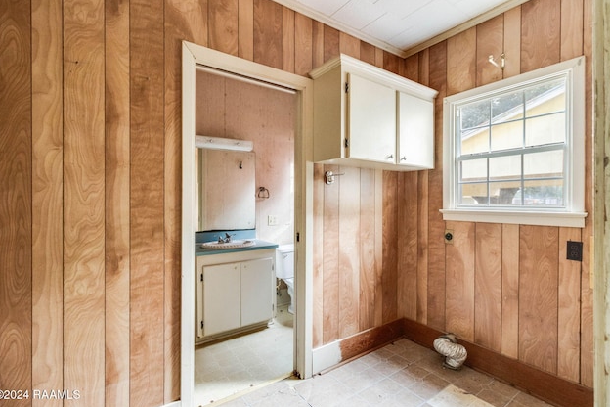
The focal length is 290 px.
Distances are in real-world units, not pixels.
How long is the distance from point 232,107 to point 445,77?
2.10 metres

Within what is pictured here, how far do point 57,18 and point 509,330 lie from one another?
127 inches

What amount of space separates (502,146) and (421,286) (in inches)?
52.0

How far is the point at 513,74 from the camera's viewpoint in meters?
2.03

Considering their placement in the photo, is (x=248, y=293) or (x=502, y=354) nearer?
(x=502, y=354)

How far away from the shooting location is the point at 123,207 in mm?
1493

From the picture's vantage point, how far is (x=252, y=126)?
330cm

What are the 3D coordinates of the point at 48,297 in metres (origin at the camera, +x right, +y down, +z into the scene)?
(-1.18, 0.44, 1.34)

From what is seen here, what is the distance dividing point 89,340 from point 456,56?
10.2 ft

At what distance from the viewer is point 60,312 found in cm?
136

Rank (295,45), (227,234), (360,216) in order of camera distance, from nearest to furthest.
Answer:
(295,45) < (360,216) < (227,234)

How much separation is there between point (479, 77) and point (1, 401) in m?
3.36

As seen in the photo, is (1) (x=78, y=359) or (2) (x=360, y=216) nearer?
(1) (x=78, y=359)

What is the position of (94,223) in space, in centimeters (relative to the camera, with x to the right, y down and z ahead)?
(-104, 10, 143)

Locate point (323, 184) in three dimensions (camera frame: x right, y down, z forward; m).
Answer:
(0.14, -0.15, 2.22)

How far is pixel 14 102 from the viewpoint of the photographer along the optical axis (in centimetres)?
127

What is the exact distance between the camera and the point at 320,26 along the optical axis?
7.15 feet

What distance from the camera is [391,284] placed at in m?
2.68

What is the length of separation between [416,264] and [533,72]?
1668mm

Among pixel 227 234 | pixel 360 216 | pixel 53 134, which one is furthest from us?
pixel 227 234

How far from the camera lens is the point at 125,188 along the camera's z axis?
1.50 m

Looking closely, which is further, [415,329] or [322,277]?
[415,329]

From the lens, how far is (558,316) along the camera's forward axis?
1832mm
